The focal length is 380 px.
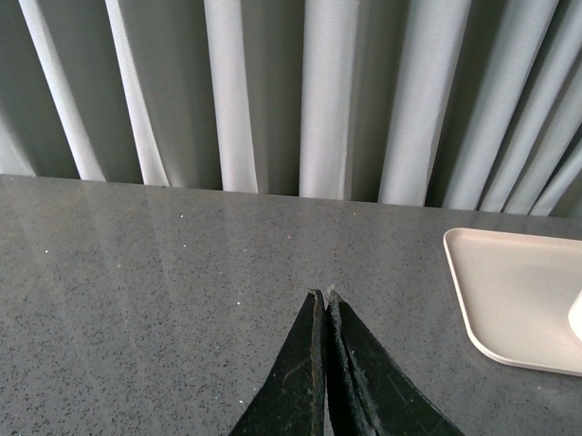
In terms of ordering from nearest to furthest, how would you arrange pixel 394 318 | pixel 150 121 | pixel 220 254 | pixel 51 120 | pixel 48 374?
1. pixel 48 374
2. pixel 394 318
3. pixel 220 254
4. pixel 150 121
5. pixel 51 120

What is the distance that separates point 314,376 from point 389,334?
0.345m

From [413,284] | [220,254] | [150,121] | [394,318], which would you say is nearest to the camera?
[394,318]

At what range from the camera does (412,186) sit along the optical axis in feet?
1.953

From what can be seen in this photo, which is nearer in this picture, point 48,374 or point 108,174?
point 48,374

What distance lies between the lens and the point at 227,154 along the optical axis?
1.960ft

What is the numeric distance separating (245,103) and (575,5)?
40.1 cm

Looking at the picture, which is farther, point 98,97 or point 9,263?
point 98,97

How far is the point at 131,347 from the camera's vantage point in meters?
0.365

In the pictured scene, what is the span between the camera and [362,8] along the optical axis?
17.84 inches

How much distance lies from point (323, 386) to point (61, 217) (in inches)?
24.11

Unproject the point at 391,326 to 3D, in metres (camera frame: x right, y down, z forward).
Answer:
(0.106, 0.114, 0.395)

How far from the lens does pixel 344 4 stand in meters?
0.446

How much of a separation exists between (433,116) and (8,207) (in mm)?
662

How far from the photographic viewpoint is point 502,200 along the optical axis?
589 mm

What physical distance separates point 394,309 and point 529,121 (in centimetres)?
31.7

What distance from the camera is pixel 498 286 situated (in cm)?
45.2

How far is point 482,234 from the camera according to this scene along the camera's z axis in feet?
1.749

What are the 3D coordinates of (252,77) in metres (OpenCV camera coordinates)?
(-0.052, -0.190, 0.513)

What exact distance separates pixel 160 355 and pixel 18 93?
1.678 feet

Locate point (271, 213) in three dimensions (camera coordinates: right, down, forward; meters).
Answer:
(-0.030, -0.006, 0.586)

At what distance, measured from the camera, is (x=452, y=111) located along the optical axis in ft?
1.809

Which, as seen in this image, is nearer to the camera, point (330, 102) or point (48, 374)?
point (48, 374)
